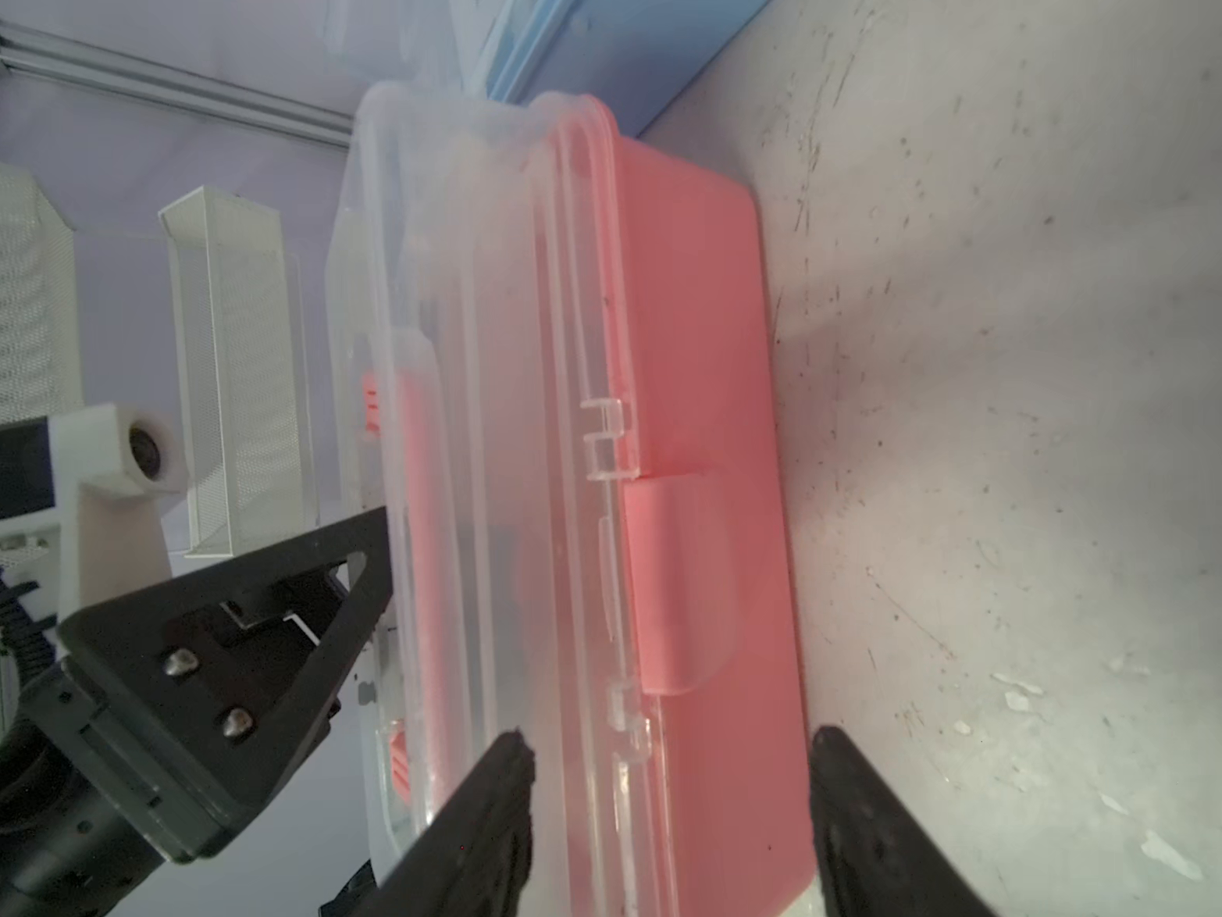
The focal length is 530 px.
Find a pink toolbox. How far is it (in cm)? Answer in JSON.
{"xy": [545, 271], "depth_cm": 13.6}
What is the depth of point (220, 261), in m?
0.506
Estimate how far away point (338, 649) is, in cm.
16.6
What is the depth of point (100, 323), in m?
0.553
